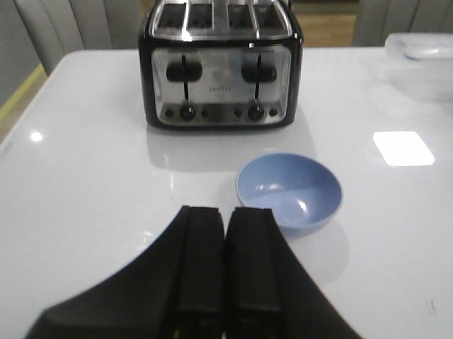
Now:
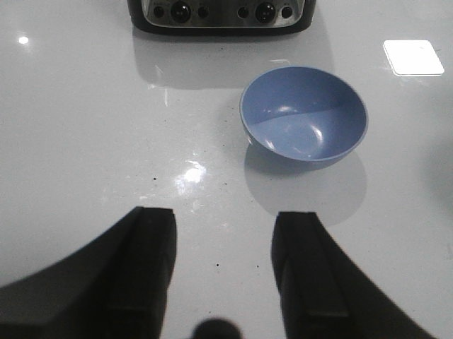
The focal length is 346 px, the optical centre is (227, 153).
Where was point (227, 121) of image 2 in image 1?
[225, 198]
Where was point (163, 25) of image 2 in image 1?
[172, 122]
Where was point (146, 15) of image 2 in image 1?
[159, 115]
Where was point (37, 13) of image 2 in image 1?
[68, 115]
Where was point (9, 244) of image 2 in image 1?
[29, 306]
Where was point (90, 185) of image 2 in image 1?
[104, 254]
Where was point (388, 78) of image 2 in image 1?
[361, 163]
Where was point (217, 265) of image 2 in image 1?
hidden
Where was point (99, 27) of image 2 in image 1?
[119, 125]
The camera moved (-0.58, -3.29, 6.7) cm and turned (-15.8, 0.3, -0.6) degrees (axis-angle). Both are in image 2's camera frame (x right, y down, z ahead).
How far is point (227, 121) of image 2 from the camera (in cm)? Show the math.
Same point in image 1: (225, 198)
Lens distortion: small
Without the rotation = (225, 198) rotated by (15.8, -0.3, 0.6) degrees = (223, 102)
Shift in y = 102 − 121 = -19 px
Pixels from centre = 102 − 153 = -51 px
Depth = (focal length × move down − pixels from centre × move ahead) / shift = (346 × (-3.29) − (-51) × 6.7) / (-19) = (-1138.34 − (-341.7)) / (-19) = -796.64 / (-19) = 41.9 cm
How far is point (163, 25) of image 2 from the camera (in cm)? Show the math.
Same point in image 1: (172, 122)
Lens distortion: small
Without the rotation = (172, 122) rotated by (15.8, -0.3, 0.6) degrees = (167, 20)
Shift in y = 20 − 25 = -5 px, too small to triangulate
Depth by eye ≈ 48.0 cm
